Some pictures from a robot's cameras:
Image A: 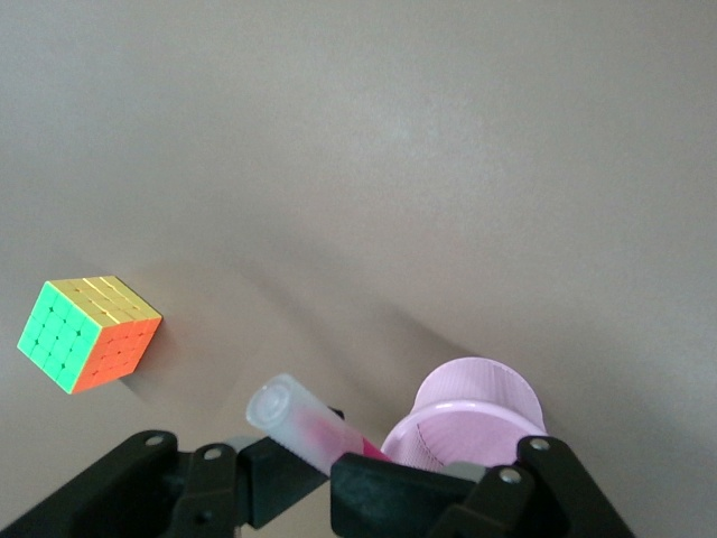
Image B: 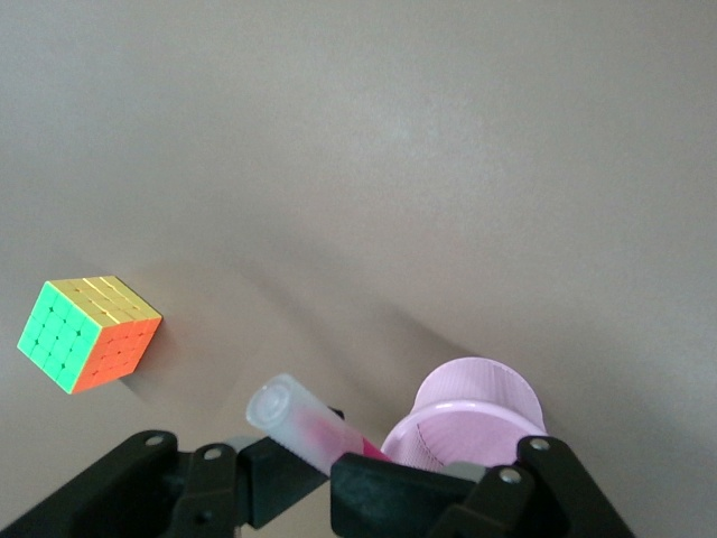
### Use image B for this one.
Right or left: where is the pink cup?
right

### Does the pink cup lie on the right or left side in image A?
right

